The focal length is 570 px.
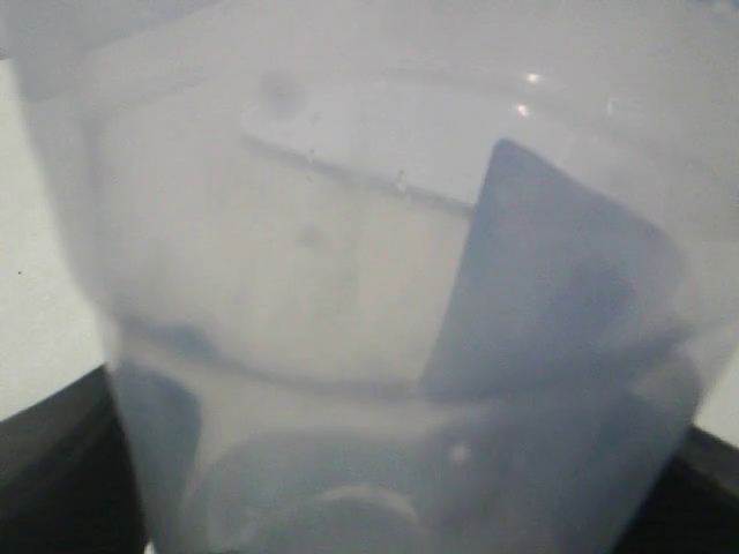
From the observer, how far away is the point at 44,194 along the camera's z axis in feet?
0.949

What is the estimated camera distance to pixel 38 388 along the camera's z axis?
0.194 m

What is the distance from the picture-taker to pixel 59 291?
0.767 feet

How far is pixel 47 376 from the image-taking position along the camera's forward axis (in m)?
0.198

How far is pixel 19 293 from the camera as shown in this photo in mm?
231

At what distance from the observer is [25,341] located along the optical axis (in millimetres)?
211

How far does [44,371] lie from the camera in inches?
7.88

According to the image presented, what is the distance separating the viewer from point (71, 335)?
215mm
